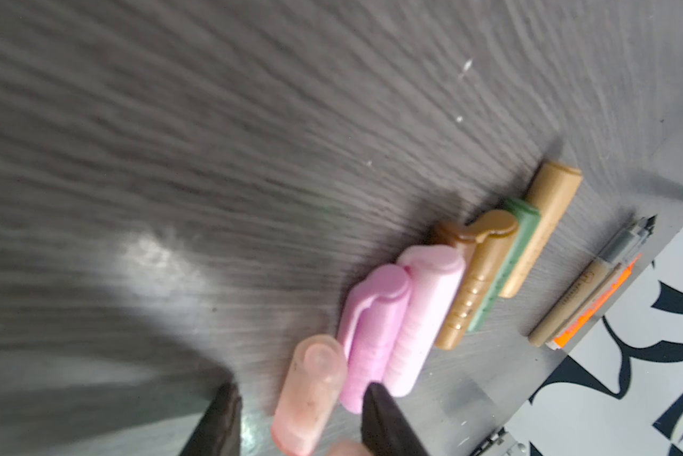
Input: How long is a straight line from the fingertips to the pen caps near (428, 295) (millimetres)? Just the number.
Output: 45
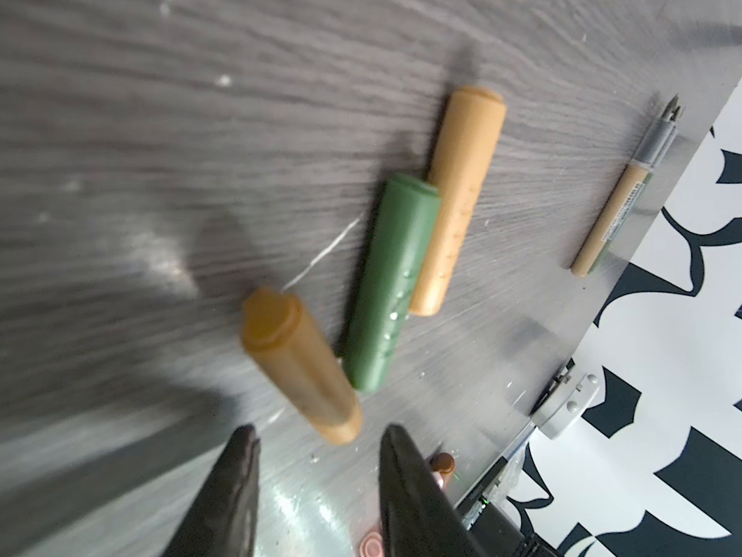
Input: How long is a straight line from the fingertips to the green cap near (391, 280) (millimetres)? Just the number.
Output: 41
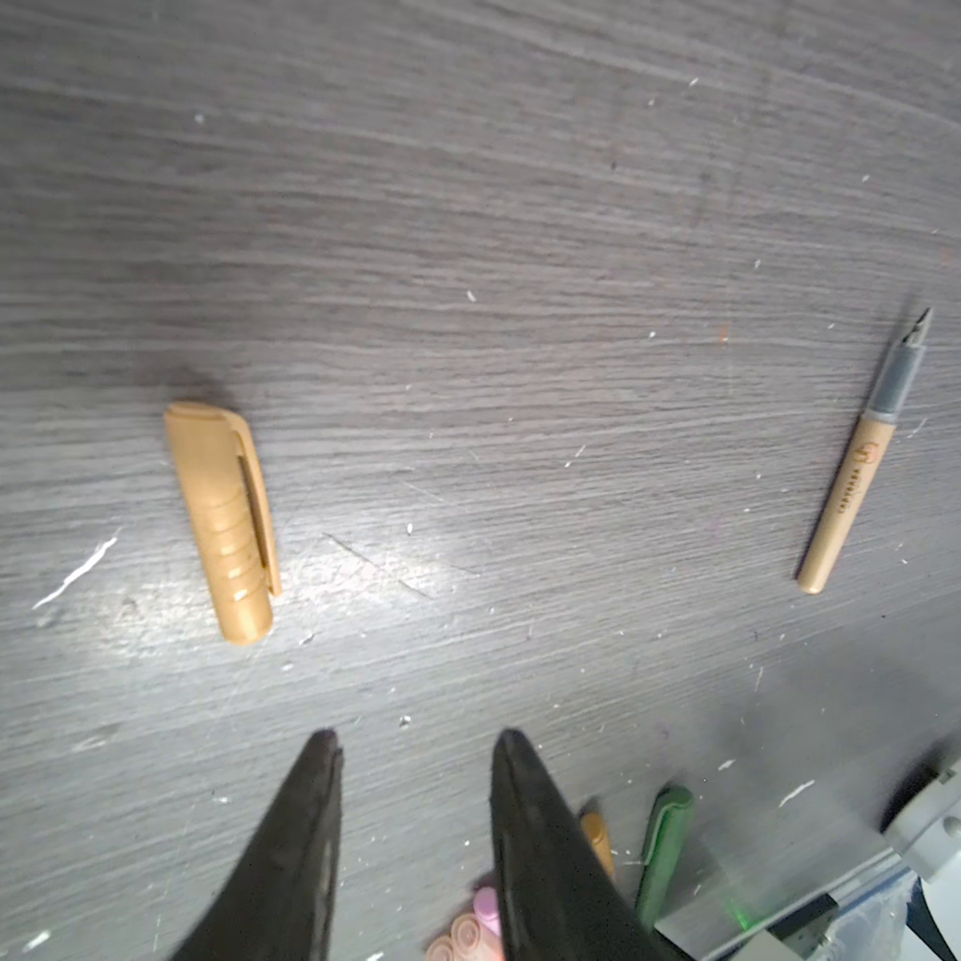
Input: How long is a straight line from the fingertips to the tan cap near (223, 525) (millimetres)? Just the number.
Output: 62
